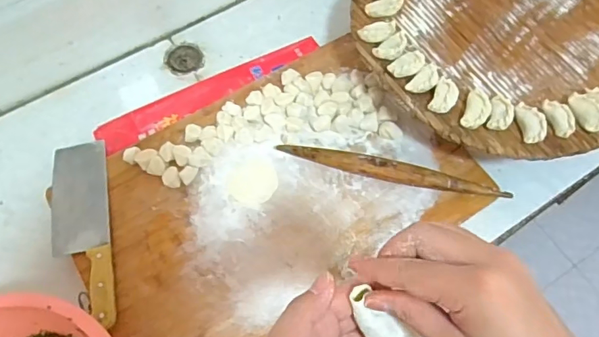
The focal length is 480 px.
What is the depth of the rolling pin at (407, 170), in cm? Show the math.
Edges: (277, 146), (512, 197)
Physical span ≈ 34.8 cm
Span in the image = √((512 − 277)² + (197 − 146)²) = 240 px
Depth = focal length × physical span / span in the image = 480 × 34.8 / 240 = 69.6 cm
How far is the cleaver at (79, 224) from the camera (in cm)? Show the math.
Edges: (95, 141), (108, 329)
Physical span ≈ 26.2 cm
Span in the image = √((108 − 95)² + (329 − 141)²) = 188 px
Depth = focal length × physical span / span in the image = 480 × 26.2 / 188 = 66.9 cm
